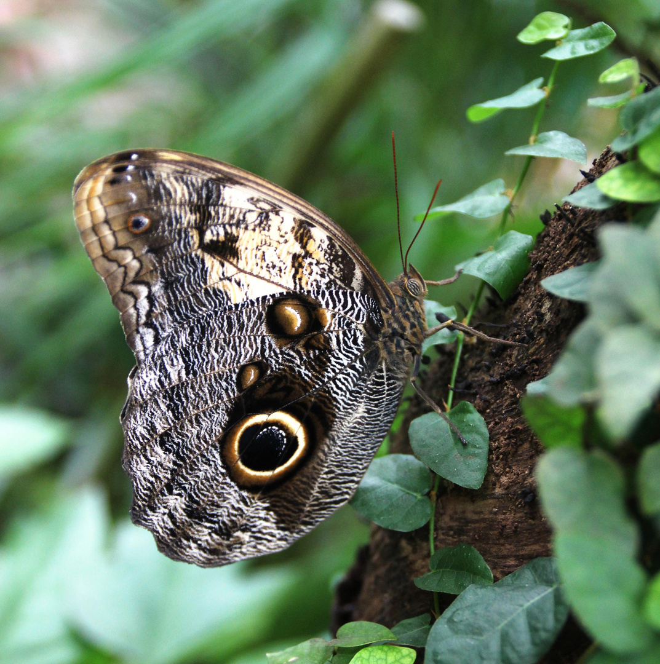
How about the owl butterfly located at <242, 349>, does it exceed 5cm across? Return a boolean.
True
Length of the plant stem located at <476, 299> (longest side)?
10.0cm
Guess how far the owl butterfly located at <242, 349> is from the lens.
16.6cm
